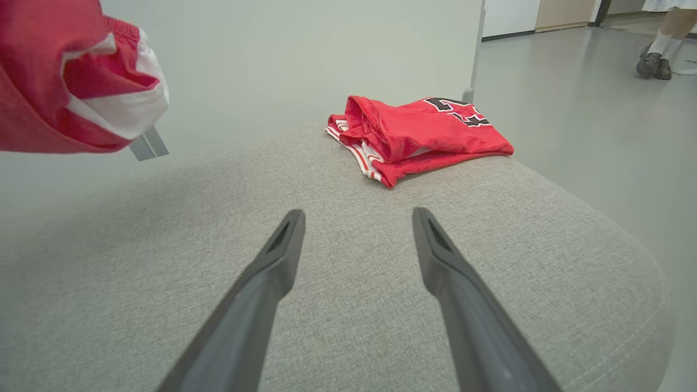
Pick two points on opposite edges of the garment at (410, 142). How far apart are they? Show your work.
Actual span: about 22.5 cm
Opposite edges: (338, 141), (510, 144)
Span in pixels = sqrt((510 - 338)^2 + (144 - 141)^2) = 172 px
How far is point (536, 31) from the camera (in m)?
2.95
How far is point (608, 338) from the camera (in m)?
0.17
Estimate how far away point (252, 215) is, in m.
0.27
